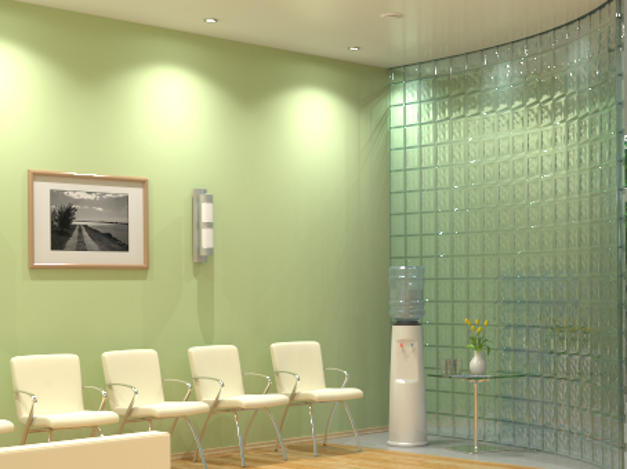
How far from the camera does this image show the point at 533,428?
9.72m

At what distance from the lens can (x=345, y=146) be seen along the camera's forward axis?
11.0 metres

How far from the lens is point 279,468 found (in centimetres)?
904

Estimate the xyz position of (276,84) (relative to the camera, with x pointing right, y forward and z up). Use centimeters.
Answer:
(-30, 1046, 126)

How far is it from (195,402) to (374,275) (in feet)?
8.98

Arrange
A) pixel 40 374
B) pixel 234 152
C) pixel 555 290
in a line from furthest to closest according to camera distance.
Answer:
pixel 234 152, pixel 555 290, pixel 40 374

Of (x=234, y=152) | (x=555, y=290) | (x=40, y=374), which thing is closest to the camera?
(x=40, y=374)

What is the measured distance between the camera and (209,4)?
8.90 m

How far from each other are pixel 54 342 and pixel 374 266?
3.30 metres

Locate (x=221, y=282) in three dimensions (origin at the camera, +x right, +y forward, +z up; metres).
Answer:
(-0.73, 9.98, -0.39)

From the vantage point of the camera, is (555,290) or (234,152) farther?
(234,152)

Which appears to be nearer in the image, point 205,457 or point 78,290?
point 78,290

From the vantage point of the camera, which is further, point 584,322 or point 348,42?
point 348,42

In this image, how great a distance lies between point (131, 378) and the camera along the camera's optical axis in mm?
9132

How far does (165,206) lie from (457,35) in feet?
8.82

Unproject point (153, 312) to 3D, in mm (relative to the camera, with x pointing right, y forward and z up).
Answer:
(-1213, 9529, -601)

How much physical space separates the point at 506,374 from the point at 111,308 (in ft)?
10.3

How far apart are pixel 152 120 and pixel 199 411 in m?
2.30

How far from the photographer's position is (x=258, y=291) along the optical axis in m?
10.2

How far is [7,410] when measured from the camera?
28.5ft

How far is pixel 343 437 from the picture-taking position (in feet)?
35.4

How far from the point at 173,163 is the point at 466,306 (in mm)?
2792

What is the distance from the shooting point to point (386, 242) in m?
11.3
